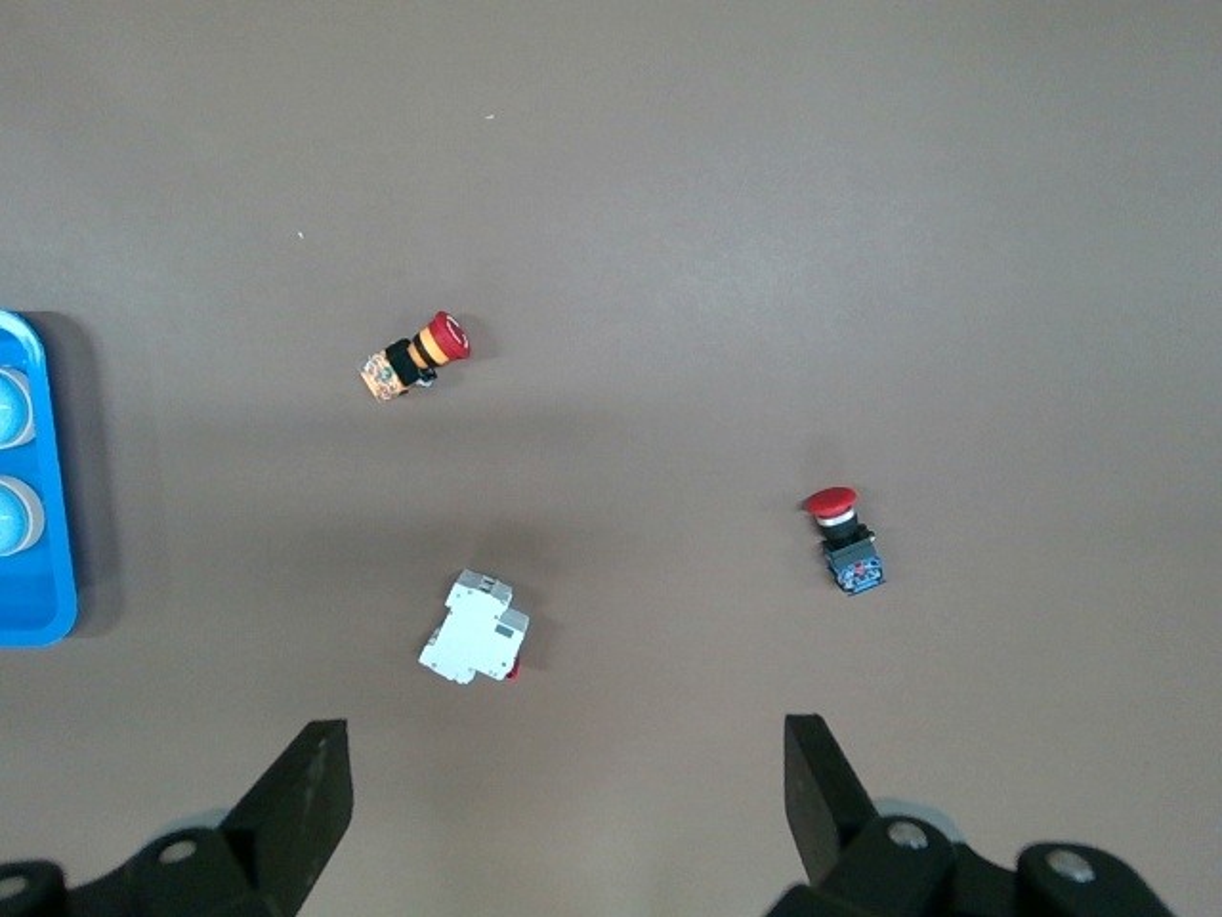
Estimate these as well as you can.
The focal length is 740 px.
1. Camera-to-white circuit breaker range in meters? Number only.
0.566
2. How broad is the white circuit breaker in meters? Number only.
0.060
3. What is the length of the white circuit breaker at its widest or tallest, whichever is longer in meters? Number only.
0.085
